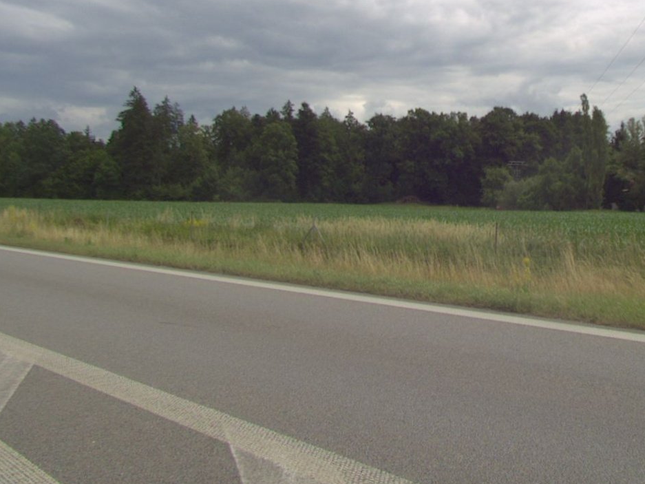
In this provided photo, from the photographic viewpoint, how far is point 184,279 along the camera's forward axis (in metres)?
12.2

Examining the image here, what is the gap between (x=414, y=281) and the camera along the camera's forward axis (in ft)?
43.3

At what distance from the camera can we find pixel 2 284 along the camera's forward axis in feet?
40.0

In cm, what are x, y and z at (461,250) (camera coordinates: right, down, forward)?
(381, 25, 1845)

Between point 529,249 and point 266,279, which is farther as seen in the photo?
point 529,249

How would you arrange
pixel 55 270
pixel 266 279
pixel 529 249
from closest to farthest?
1. pixel 266 279
2. pixel 55 270
3. pixel 529 249

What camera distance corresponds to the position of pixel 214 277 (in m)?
12.4

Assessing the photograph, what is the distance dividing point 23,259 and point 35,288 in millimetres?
5608

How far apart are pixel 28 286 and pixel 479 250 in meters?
12.2

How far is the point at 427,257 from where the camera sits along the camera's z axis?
18055 millimetres

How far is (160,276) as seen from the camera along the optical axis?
12684mm

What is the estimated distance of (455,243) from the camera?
62.1 ft

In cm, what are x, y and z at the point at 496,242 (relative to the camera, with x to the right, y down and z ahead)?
(517, 4, 1991)

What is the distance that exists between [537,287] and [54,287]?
7.70 m

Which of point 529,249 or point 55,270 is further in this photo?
point 529,249

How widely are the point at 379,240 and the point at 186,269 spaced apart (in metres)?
7.04

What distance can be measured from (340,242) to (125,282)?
8.43 metres

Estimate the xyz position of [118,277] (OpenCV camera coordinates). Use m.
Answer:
(-3.40, 0.56, 12.64)

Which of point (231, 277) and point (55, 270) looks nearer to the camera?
point (231, 277)

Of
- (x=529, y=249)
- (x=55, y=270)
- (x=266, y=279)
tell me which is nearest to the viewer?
(x=266, y=279)

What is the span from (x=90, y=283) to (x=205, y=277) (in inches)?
69.0

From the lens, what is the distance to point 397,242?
18.7 metres

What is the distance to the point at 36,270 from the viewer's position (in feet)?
46.7
